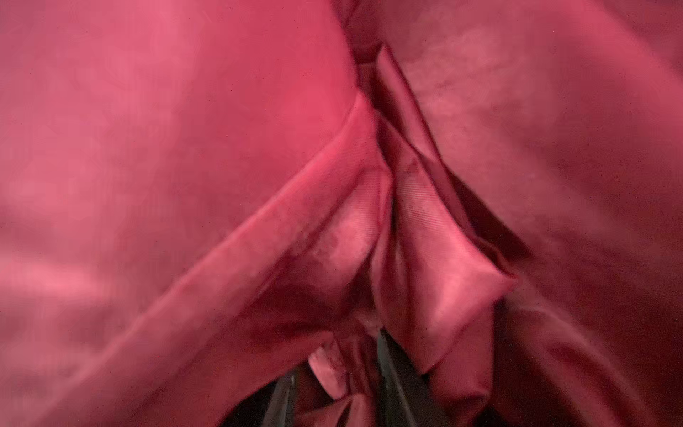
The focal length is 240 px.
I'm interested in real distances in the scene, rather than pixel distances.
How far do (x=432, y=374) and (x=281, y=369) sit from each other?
48mm

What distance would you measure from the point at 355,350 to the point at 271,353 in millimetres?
31

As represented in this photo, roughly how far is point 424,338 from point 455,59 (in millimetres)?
77

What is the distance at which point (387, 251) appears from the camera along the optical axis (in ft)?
0.27

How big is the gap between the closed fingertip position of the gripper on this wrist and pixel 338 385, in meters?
0.01

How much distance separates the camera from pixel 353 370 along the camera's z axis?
0.275 ft

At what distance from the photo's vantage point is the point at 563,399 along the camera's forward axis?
0.07 metres

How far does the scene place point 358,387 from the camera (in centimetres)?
8.2

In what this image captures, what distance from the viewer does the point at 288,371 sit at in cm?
7.5

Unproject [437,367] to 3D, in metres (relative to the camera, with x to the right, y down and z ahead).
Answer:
(0.032, 0.048, 0.076)

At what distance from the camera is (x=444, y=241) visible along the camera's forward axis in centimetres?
7.3

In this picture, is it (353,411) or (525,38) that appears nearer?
(525,38)

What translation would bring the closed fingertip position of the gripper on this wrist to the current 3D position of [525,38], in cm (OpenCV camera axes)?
(4.7, -8.9, -3.6)

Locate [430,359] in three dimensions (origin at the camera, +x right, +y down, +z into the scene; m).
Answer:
(0.029, 0.044, 0.074)

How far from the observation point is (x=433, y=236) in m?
0.07

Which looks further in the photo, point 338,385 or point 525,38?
point 338,385

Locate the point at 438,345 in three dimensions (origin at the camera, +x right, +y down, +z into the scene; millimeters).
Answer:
(31, 39, 73)

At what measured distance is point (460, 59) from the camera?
66 mm

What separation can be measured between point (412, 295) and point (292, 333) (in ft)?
0.13

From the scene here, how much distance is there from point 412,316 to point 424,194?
38mm

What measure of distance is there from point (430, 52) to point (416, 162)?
0.03 meters

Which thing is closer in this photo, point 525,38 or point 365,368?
point 525,38

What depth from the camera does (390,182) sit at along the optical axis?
0.08 metres
